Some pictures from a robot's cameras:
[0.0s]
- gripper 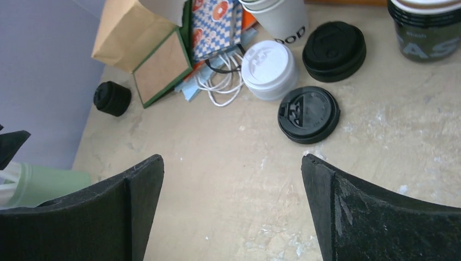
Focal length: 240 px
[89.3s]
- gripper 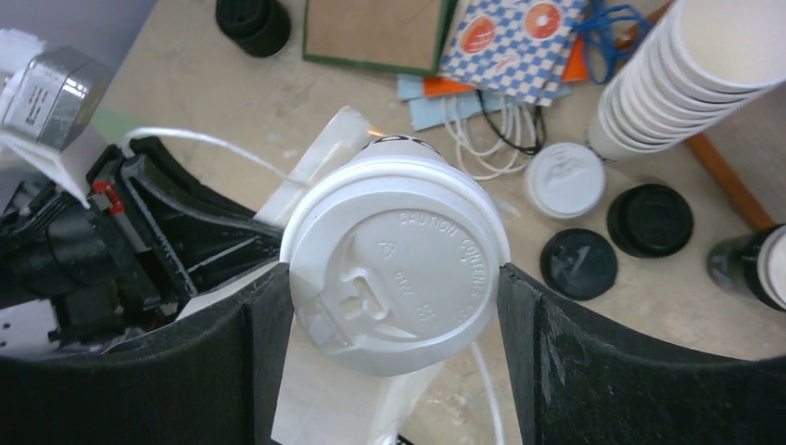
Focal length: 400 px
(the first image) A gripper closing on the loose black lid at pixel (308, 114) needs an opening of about 8.8 centimeters.
